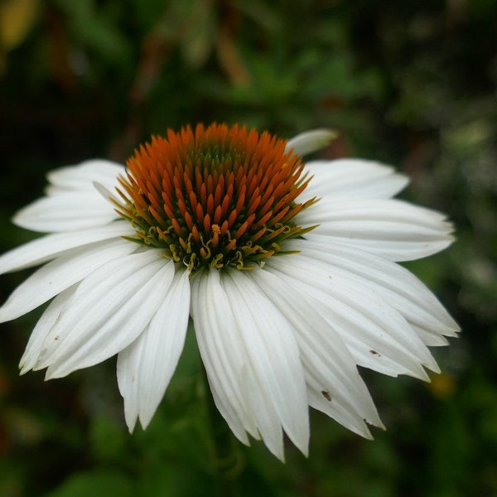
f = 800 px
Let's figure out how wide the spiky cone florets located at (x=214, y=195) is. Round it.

4 cm

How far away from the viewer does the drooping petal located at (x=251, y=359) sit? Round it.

12 cm

